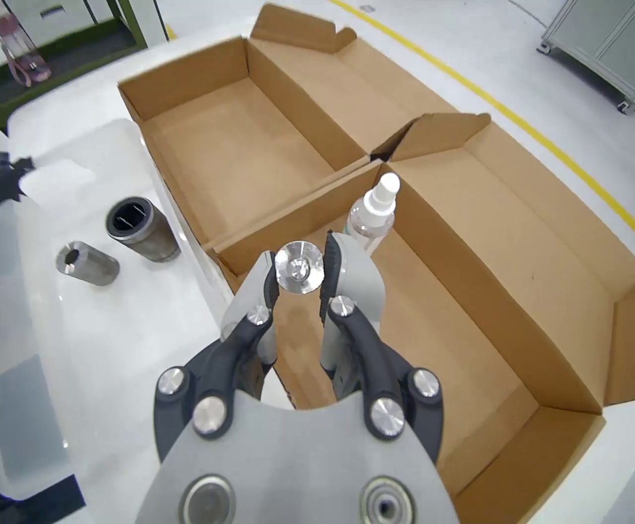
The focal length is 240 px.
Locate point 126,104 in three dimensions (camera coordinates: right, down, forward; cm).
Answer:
(-25.5, -20.6, 31.3)

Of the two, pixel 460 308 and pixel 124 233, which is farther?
pixel 460 308

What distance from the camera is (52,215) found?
0.28m

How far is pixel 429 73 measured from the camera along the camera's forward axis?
1483 millimetres

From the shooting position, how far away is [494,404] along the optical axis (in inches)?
9.25

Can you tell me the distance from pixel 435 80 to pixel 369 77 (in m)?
1.45

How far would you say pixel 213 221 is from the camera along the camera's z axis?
1.024ft

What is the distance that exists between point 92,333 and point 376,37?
2307 millimetres

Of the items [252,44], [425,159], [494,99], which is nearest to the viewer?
[425,159]

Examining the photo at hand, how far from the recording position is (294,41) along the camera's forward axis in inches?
16.27

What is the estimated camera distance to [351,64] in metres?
0.46

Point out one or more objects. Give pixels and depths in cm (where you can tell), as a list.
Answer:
- dark cylindrical sleeve (140, 231): 23.0 cm
- clear plastic tray (45, 318)
- smaller grey metal bushing (88, 265): 24.4 cm
- small spray bottle (373, 213): 18.7 cm

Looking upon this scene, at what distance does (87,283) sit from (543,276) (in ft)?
1.75

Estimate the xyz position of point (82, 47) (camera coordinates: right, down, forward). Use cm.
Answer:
(-83.8, -75.8, 76.9)

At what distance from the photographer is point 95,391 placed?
0.779 ft

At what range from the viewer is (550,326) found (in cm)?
20.3

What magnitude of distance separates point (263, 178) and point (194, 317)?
205 mm

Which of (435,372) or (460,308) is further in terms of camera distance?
(460,308)
